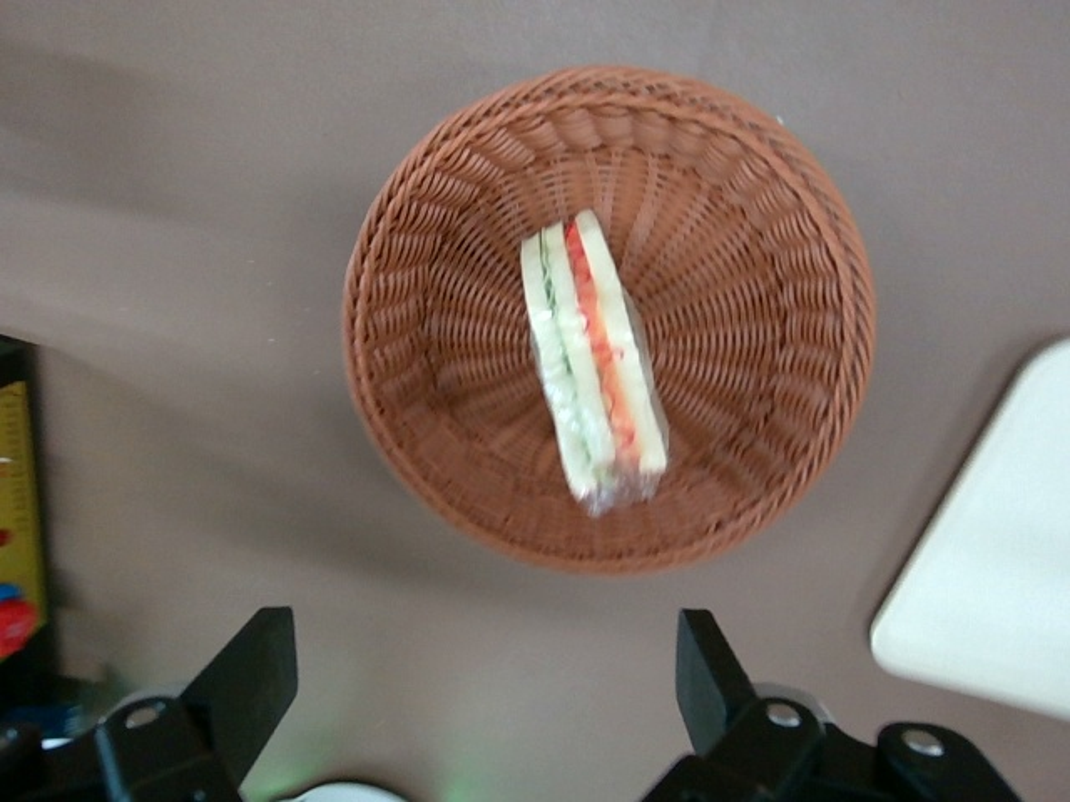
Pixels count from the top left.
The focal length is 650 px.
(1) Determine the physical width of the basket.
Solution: around 11.3 inches
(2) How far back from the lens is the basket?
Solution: around 16.3 inches
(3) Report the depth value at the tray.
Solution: around 17.6 inches
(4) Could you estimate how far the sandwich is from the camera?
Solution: around 12.4 inches
